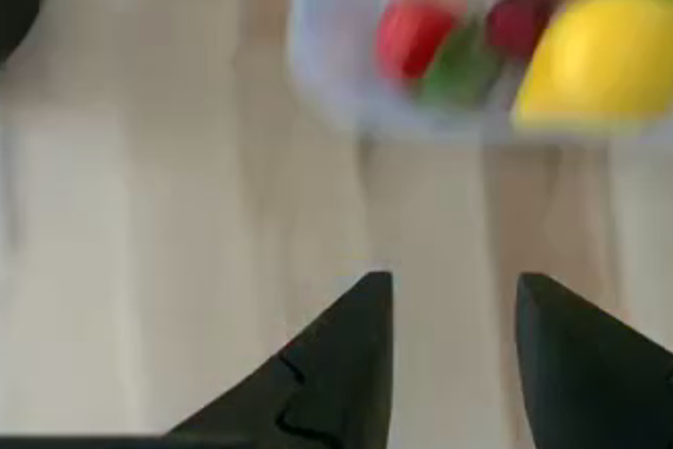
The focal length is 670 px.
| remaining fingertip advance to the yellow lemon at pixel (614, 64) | 0.09 meters |
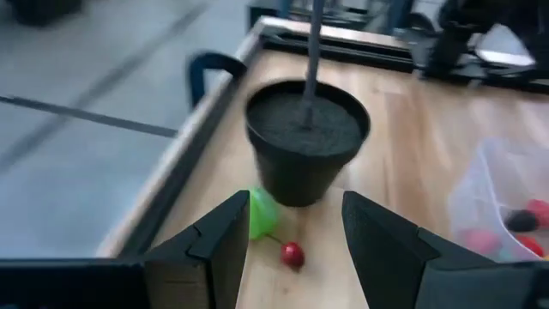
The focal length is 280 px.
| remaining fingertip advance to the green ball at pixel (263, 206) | 0.13 meters |
